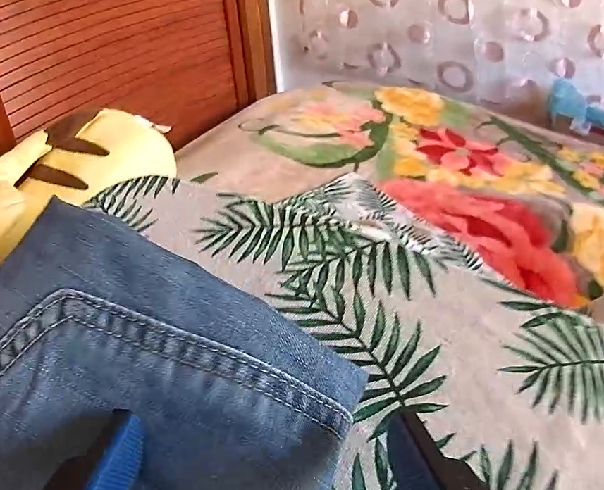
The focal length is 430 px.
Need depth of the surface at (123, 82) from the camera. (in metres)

The camera is 0.870 metres from the surface at (123, 82).

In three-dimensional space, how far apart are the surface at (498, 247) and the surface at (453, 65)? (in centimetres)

Roughly 132.6 centimetres.

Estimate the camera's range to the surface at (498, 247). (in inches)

Maybe 30.3 inches.

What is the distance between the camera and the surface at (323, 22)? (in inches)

Maybe 76.3 inches.

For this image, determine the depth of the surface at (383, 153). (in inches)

39.4 inches.

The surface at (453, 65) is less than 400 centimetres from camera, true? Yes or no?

Yes

